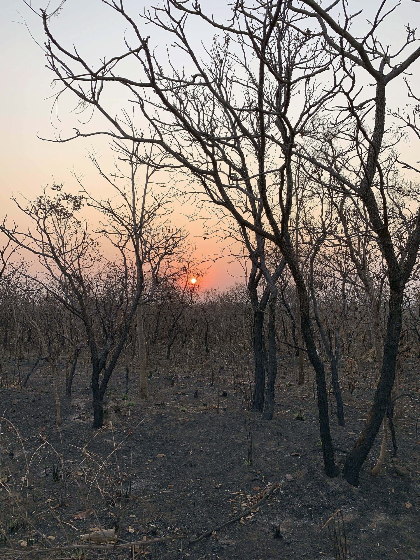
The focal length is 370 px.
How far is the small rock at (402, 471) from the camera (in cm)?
441.8
